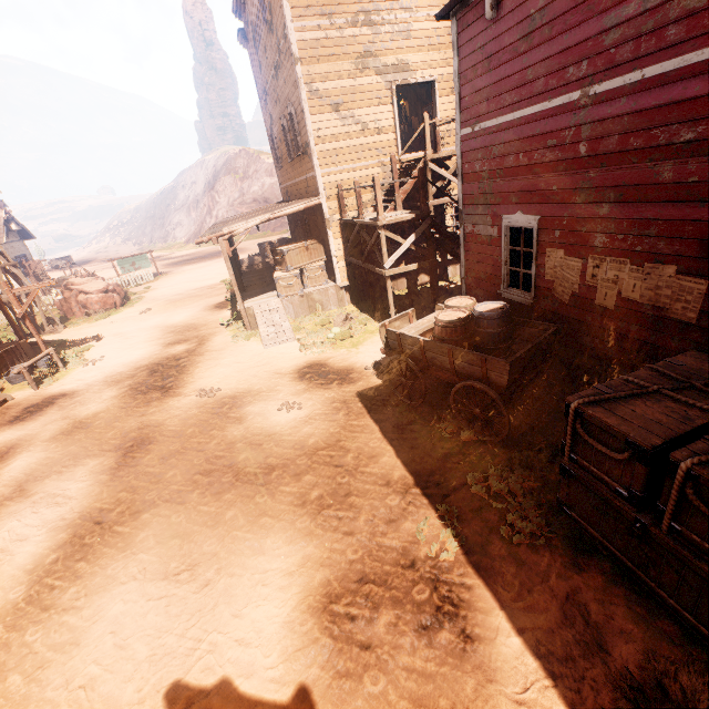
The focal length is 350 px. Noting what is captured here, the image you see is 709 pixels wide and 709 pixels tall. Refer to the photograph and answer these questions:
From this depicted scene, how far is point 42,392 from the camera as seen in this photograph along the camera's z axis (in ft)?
38.6

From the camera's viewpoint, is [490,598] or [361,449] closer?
[490,598]

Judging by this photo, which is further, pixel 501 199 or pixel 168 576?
pixel 501 199

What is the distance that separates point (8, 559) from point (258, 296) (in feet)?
35.0

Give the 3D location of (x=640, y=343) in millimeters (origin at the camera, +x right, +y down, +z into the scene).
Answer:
(4288, -158, 5309)

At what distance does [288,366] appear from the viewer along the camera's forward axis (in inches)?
410

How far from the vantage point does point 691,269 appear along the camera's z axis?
443cm

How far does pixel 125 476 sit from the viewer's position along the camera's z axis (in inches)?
278

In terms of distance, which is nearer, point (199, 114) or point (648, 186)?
point (648, 186)

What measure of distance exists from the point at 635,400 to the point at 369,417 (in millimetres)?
4615

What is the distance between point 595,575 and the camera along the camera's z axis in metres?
4.03

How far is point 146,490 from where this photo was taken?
662cm

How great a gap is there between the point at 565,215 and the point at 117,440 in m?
10.3

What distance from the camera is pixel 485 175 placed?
7.40 m

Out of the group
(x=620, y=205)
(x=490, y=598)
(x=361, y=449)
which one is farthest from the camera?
(x=361, y=449)

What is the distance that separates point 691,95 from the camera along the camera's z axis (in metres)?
3.96

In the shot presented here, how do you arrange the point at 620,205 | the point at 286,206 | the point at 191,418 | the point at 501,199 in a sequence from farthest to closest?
the point at 286,206 → the point at 191,418 → the point at 501,199 → the point at 620,205

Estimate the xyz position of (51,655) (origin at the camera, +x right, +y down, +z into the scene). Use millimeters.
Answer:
(-3646, 3619, 4266)

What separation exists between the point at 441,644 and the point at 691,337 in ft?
16.0

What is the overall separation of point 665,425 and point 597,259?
308cm

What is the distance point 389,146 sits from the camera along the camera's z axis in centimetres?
1285

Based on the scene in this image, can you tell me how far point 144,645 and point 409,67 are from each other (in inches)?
632

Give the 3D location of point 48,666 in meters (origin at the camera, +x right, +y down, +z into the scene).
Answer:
(-3.59, 3.66, 4.16)
